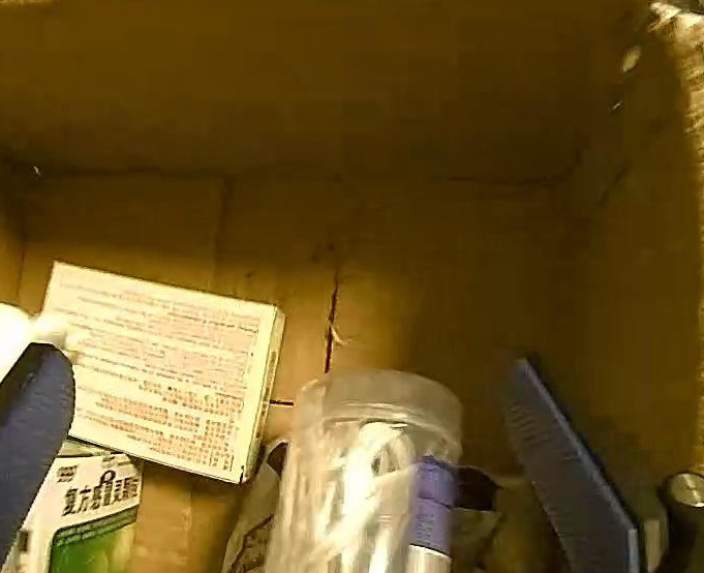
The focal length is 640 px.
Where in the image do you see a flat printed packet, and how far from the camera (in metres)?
(170, 368), 0.243 metres

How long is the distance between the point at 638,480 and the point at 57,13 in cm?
18.9

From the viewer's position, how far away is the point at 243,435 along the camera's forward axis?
0.236m

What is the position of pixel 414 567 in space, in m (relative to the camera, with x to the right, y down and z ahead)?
(0.021, 0.089, 0.187)

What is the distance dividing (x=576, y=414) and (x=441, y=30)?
0.380ft

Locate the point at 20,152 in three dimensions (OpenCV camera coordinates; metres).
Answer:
(-0.149, -0.056, 0.254)

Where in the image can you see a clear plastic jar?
[366, 513]

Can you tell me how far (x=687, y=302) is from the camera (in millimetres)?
134

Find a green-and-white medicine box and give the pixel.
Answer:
(77, 554)

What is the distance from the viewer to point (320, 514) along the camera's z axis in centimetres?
19.7

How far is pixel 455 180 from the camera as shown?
258 mm

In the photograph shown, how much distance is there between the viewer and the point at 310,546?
195mm

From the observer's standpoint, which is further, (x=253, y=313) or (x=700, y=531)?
(x=253, y=313)

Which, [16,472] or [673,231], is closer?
[16,472]

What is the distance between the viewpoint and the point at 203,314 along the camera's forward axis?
24.7 cm

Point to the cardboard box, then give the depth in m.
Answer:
(294, 68), 0.191 m

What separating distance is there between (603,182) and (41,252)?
0.802 feet

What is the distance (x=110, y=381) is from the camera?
242 millimetres

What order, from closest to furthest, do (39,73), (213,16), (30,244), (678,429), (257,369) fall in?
(678,429), (213,16), (39,73), (257,369), (30,244)

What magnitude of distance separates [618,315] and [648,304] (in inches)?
0.98

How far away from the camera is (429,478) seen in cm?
20.1
